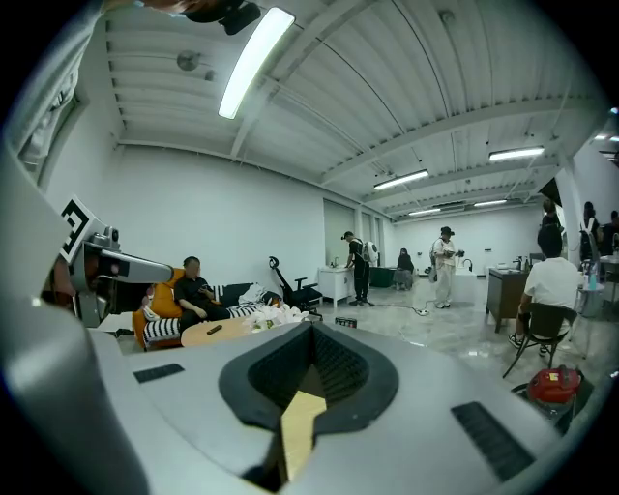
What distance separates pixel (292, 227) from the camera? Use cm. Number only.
288.9
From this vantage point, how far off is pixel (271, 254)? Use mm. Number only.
2570
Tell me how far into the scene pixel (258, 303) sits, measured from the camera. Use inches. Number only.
75.5
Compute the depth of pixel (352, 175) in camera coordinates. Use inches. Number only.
124.3
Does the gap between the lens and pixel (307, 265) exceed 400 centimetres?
No
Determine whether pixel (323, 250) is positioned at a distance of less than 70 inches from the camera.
No
